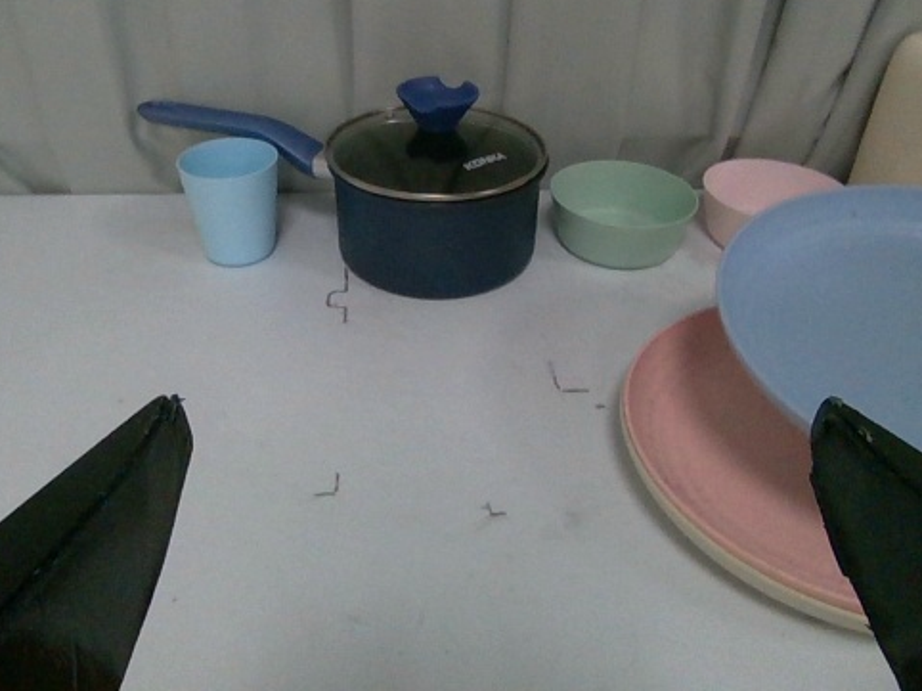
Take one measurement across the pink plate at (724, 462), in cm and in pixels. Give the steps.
True size ≈ 18.0 cm
Edge pixels: (645, 348), (845, 626)
Size in pixels = √((845 − 645)² + (626 − 348)²) = 342 px
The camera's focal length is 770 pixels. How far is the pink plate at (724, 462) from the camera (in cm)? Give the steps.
Distance = focal length × true size ÷ size in pixels = 770 × 18.0 ÷ 342 = 40.5 cm
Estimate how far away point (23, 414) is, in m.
0.471
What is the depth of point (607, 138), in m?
0.677
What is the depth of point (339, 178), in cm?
55.6
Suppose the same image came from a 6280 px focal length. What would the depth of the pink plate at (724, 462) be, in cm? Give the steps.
Distance = focal length × true size ÷ size in pixels = 6280 × 18.0 ÷ 342 = 330.5 cm
